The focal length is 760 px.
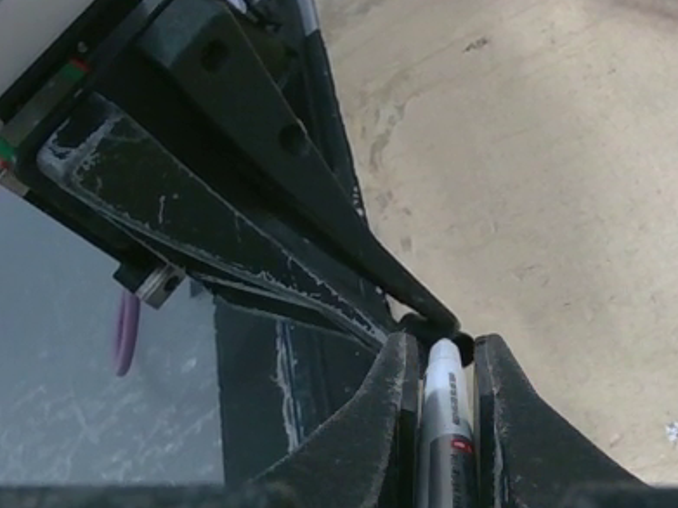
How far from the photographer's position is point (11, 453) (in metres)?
0.540

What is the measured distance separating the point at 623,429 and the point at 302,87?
0.303 meters

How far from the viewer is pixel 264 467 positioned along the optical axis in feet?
1.177

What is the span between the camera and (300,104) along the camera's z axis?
465mm

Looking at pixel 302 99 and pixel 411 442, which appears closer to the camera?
pixel 411 442

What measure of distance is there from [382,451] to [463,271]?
24.0cm

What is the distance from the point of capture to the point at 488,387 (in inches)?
4.75

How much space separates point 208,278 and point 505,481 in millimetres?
160

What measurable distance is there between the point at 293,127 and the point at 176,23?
0.041 metres

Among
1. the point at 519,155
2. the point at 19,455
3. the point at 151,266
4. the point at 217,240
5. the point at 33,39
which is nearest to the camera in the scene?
the point at 33,39

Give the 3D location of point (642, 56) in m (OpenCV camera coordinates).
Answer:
(0.132, -0.086, 0.312)

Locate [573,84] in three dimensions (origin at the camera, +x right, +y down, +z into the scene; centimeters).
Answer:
(10.7, -7.8, 33.4)

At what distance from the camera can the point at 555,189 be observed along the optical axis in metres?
0.316

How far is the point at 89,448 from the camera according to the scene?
18.71 inches

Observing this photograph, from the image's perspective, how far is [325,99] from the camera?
46.3 centimetres

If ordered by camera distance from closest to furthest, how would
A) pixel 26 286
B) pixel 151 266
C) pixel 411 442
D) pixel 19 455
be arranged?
pixel 411 442, pixel 151 266, pixel 19 455, pixel 26 286

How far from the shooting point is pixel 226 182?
20.6 cm

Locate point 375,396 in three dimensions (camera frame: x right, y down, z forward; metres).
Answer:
(0.006, 0.023, 0.124)

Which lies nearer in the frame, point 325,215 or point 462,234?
point 325,215

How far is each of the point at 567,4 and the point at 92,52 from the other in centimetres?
25.4

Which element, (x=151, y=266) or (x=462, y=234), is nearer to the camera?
(x=151, y=266)

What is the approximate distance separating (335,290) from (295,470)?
0.121 metres

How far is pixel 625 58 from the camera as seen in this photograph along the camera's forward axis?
32.0 centimetres
